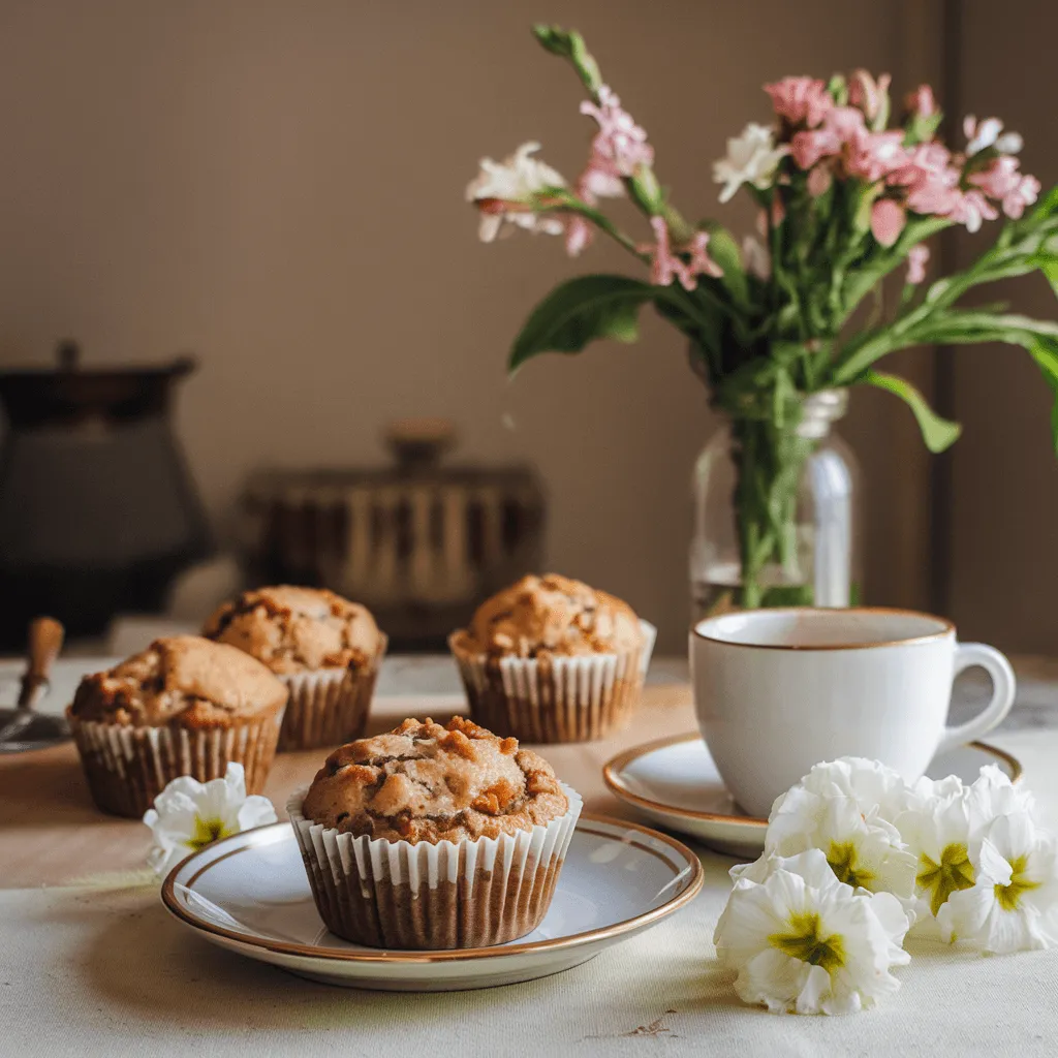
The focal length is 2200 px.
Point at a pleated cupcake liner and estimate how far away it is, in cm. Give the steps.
Location: (433, 883)
Opposite edges: (310, 883), (556, 881)
Apparent size = sqrt((556 - 310)**2 + (883 - 881)**2) = 246 px
Physical size ~ 6.7 cm
Distance from the camera = focal length * physical size / apparent size = 2200 * 6.7 / 246 = 59.9 cm
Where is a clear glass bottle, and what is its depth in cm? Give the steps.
Location: (812, 525)
Opposite edges: (696, 620), (846, 394)
Apparent size = sqrt((846 - 696)**2 + (620 - 394)**2) = 271 px
Physical size ~ 11.1 cm
Distance from the camera = focal length * physical size / apparent size = 2200 * 11.1 / 271 = 90.1 cm
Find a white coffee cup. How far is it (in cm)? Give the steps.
Location: (831, 693)
Opposite edges: (697, 703), (1012, 677)
Apparent size = sqrt((1012 - 697)**2 + (703 - 677)**2) = 316 px
Physical size ~ 9.7 cm
Distance from the camera = focal length * physical size / apparent size = 2200 * 9.7 / 316 = 67.5 cm
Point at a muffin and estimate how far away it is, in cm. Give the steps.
Location: (433, 837)
Opposite edges: (300, 845), (572, 829)
Apparent size = sqrt((572 - 300)**2 + (845 - 829)**2) = 272 px
Physical size ~ 7.5 cm
Distance from the camera = focal length * physical size / apparent size = 2200 * 7.5 / 272 = 60.7 cm
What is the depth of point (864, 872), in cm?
59.3
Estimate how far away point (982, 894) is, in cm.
58.8
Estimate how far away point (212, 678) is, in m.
0.790
